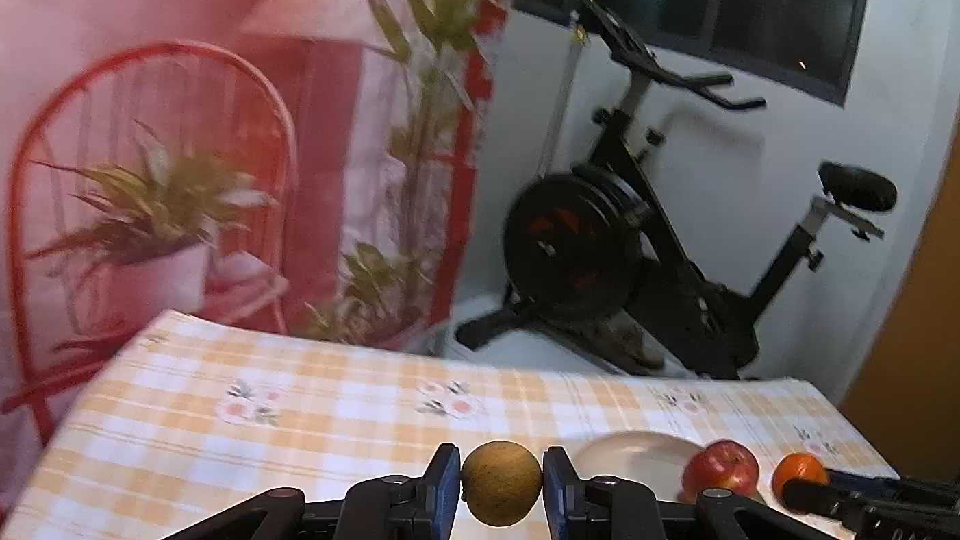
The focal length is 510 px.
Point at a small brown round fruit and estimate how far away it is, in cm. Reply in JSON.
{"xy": [500, 482], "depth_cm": 14.6}
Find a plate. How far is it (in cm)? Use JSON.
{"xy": [629, 448], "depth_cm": 45.1}
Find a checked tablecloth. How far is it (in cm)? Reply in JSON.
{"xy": [235, 455], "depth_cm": 36.9}
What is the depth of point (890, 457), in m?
0.762
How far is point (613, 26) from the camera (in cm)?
117.1
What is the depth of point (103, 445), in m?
0.330
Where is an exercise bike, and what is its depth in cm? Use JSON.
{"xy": [653, 256], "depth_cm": 139.6}
